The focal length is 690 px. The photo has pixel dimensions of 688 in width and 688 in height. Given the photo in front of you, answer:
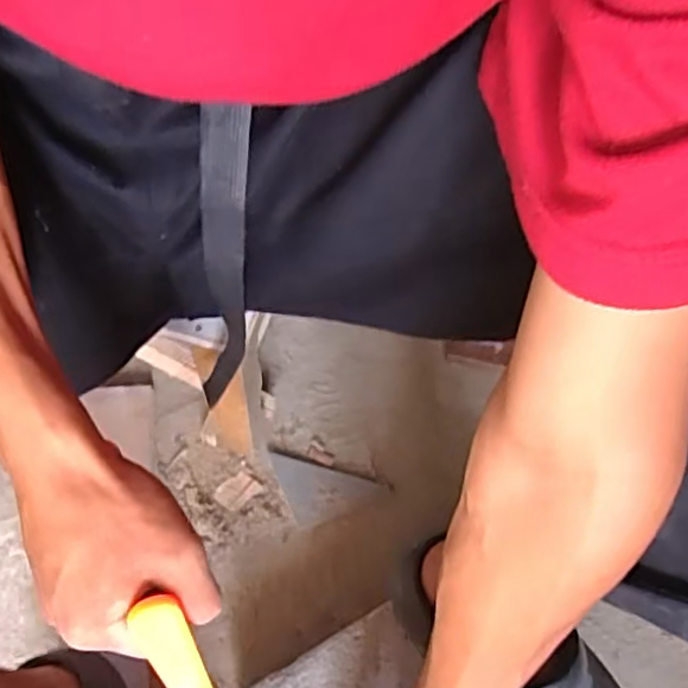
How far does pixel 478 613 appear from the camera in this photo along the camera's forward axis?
0.311 meters

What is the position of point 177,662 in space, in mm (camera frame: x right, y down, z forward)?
(-78, 148, 291)

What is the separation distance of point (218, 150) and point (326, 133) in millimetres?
55

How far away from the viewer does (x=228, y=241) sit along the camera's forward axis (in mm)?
397

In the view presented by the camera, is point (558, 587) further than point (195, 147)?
No

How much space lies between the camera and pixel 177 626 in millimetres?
281

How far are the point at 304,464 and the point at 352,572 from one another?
121mm

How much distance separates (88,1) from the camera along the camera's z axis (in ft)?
0.890

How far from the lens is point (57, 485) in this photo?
0.914ft

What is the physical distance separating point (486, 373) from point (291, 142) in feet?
1.400

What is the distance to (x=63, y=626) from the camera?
0.275m

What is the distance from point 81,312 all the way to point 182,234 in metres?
0.078

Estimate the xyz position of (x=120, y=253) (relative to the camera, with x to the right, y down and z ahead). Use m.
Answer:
(-0.131, -0.046, 0.413)

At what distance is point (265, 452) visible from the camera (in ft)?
2.252

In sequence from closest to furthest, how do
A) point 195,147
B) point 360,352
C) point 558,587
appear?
point 558,587 < point 195,147 < point 360,352

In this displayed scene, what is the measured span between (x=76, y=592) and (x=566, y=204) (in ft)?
0.774

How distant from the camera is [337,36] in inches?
10.40

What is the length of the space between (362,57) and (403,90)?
0.176 feet

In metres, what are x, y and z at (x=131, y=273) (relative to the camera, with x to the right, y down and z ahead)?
(-0.128, -0.036, 0.421)

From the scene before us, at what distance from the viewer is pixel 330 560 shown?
0.622 m

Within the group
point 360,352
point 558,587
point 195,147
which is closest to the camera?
point 558,587
